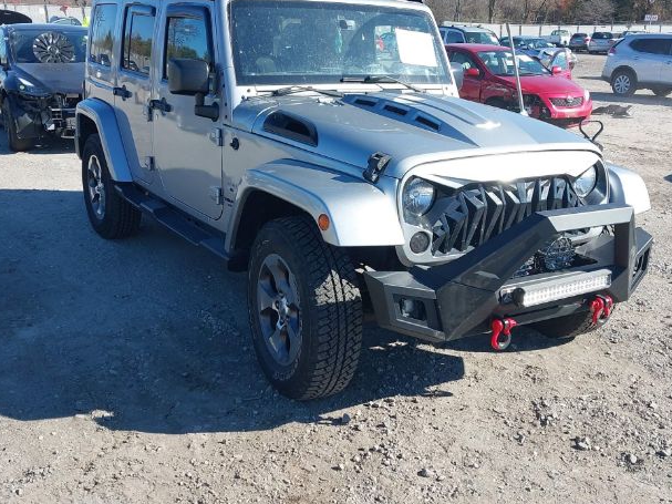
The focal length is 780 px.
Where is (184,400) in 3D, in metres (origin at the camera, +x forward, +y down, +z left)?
(4.15, 0.79, 0.81)

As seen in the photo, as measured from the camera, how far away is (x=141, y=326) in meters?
5.06

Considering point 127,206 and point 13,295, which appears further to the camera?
point 127,206

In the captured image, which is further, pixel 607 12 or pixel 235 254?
pixel 607 12

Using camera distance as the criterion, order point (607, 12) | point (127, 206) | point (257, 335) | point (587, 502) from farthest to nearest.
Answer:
point (607, 12), point (127, 206), point (257, 335), point (587, 502)

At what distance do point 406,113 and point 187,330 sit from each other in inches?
78.1

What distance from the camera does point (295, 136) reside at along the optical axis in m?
4.08

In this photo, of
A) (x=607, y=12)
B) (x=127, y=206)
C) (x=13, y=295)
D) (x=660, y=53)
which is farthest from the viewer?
(x=607, y=12)

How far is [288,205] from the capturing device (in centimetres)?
406

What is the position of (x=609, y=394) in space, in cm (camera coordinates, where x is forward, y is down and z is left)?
(432, 78, -150)

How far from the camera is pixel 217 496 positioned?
3.37 m

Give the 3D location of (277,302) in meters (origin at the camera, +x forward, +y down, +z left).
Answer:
(4.06, 0.27, 0.31)

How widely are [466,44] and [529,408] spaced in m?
12.5

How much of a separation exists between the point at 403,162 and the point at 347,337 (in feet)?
2.83

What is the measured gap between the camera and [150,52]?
221 inches

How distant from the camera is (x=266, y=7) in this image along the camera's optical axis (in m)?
4.79

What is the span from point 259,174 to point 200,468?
1.46 m

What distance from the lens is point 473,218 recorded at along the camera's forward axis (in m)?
3.69

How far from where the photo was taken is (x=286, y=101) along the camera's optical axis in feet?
14.8

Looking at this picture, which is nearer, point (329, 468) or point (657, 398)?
point (329, 468)

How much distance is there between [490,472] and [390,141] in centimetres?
162

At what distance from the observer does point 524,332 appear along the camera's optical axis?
507 cm

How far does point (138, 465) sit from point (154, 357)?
3.65 feet
